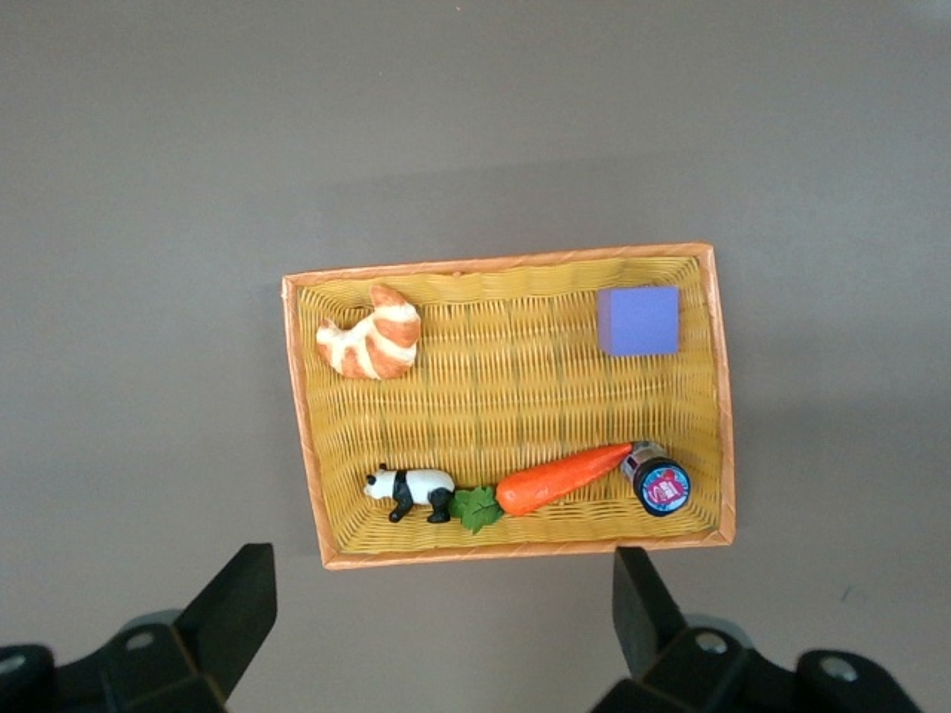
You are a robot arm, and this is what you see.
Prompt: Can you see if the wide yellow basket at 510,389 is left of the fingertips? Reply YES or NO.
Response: NO

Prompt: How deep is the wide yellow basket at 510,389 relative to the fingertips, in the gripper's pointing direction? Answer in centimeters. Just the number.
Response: 42.8

